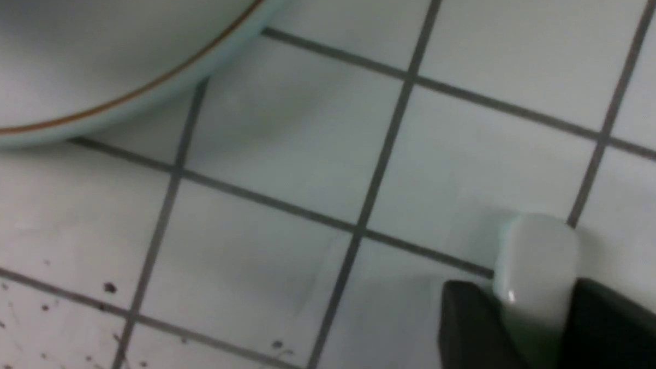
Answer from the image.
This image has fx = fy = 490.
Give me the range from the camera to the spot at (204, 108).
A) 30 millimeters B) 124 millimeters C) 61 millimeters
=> B
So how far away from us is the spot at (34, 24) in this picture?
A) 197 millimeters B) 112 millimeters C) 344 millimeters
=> B
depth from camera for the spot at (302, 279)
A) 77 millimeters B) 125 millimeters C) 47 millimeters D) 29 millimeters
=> B
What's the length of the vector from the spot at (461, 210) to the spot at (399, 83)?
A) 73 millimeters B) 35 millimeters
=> B
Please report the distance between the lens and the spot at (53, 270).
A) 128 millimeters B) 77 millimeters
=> A
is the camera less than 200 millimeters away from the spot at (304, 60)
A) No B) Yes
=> B
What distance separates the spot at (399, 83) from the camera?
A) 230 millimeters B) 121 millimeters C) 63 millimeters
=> B
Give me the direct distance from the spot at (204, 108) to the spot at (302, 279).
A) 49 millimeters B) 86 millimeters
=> A
